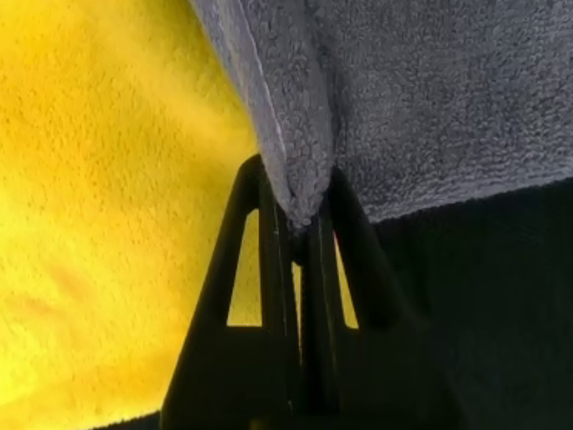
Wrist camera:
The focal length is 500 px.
**Question:** checking depth order, the grey towel at column 493, row 65 or point column 100, row 26 nearer the camera? Answer in a sentence.
**Answer:** Of the grey towel at column 493, row 65 and point column 100, row 26, the lower depth value goes to point column 100, row 26.

**Question:** How far off is point column 470, row 202 from whoever took this picture? Round it. Answer in a sentence.
**Answer:** The distance between the lens and point column 470, row 202 is 16 centimeters.

**Question:** Estimate depth: point column 103, row 426. Round it. Answer in a sentence.
**Answer:** Seen from the camera, point column 103, row 426 lies at a depth of 17 centimeters.

**Question:** Tell me which of point column 341, row 40 and point column 379, row 216 sits nearer to the lens. Answer in a sentence.
**Answer:** The nearer to the camera, of point column 341, row 40 and point column 379, row 216, is point column 341, row 40.

**Question:** Is point column 74, row 265 at less than 7 centimeters from the camera? Write 1 for yes and 0 for no.
**Answer:** 0

**Question:** Tell me the distance from the viewpoint to point column 57, row 384. Round it. Answer in a sentence.
**Answer:** In this image, the depth of point column 57, row 384 is roughly 16 centimeters.

